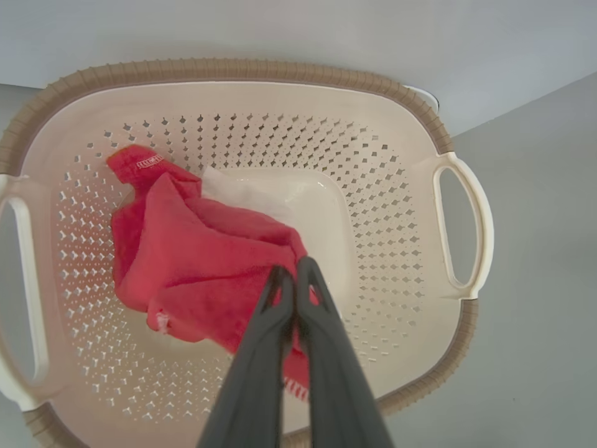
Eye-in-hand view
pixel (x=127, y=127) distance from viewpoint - 19.6 centimeters
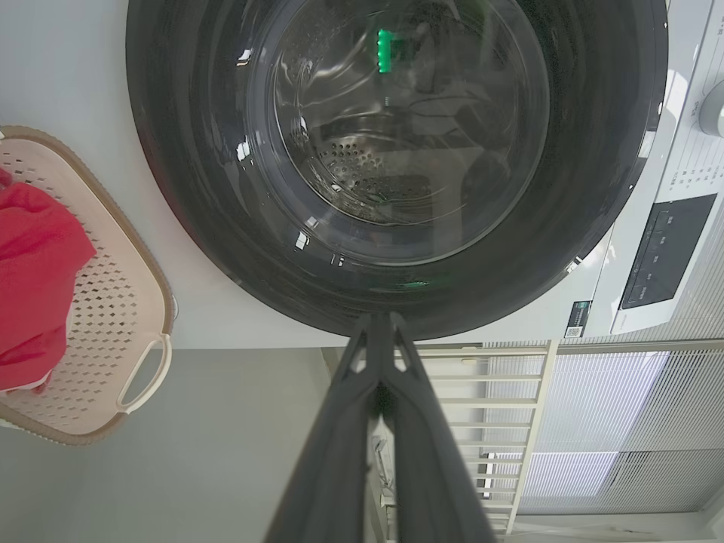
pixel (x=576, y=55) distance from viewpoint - 29.2 centimeters
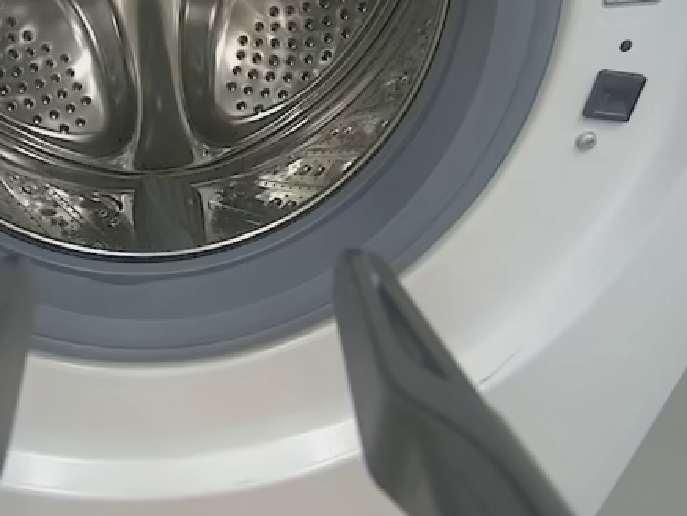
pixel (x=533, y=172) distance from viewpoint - 37.2 centimeters
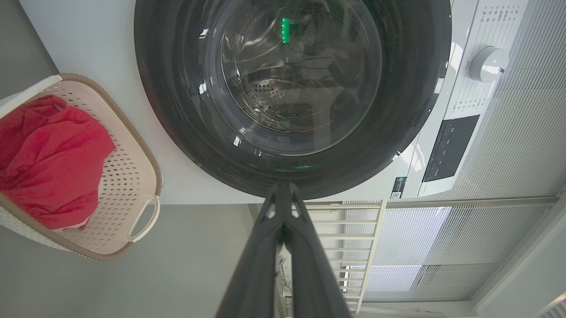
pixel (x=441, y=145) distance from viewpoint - 44.1 centimeters
